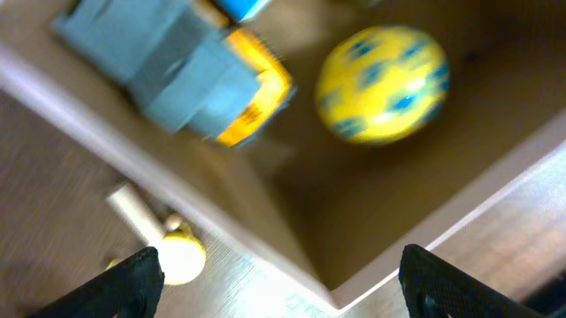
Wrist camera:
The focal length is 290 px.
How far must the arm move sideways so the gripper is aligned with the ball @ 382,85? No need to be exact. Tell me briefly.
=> Just about 0.05 metres right.
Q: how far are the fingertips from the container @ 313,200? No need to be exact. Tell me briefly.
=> Around 0.13 metres, I'd say.
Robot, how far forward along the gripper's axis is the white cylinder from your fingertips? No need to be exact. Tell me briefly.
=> About 0.10 metres, forward only.
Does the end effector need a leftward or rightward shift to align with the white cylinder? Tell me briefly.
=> The white cylinder? left.
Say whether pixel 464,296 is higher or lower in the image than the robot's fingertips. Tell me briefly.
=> In the image, pixel 464,296 appears lower than the robot's fingertips.
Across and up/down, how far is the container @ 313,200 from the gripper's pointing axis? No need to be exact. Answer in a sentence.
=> It's 0.02 metres right and 0.06 metres down in the gripper's frame.
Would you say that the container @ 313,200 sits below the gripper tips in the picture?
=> No.
